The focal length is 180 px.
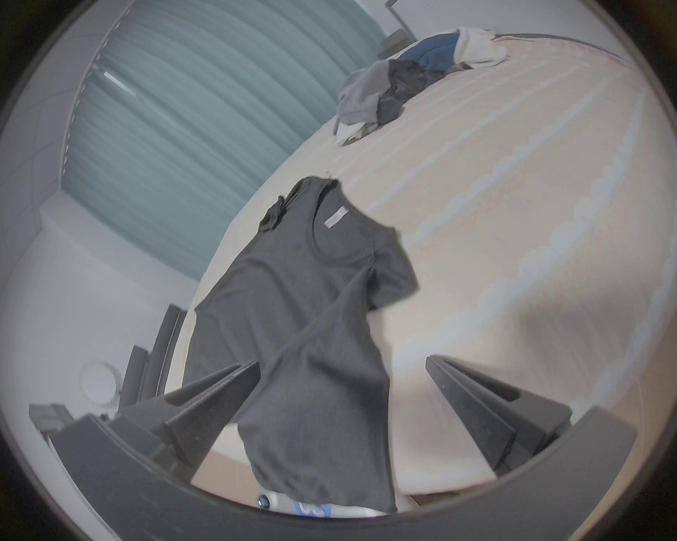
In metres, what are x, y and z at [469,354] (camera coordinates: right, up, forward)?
(0.068, -0.044, 0.077)

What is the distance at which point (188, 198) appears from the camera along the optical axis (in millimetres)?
1393

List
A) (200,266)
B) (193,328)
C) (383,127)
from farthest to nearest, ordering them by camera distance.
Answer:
(200,266), (193,328), (383,127)

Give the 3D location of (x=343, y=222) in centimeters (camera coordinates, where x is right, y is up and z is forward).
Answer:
(0.6, 5.6, 21.0)

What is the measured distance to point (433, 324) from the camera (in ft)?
0.32

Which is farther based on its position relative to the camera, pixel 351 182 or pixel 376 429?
pixel 351 182

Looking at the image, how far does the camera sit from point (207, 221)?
5.286 feet

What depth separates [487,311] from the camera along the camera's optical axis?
3.15 inches

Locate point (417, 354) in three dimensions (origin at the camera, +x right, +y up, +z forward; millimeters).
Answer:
(46, -49, 95)

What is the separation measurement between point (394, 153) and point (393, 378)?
263mm

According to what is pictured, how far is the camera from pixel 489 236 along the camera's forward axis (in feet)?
0.31

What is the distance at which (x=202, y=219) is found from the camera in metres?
1.59

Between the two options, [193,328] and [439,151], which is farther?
[193,328]

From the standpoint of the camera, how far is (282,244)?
0.30 metres

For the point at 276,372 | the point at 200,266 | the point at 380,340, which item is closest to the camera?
the point at 380,340

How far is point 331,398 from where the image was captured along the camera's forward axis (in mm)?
109

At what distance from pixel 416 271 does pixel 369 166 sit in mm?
199

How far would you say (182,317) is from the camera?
1.71m

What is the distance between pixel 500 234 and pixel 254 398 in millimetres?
261

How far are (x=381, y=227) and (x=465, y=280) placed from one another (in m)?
0.09

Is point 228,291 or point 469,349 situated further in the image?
point 228,291

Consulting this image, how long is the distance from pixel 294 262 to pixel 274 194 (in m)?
0.49

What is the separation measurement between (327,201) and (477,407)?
0.27 meters
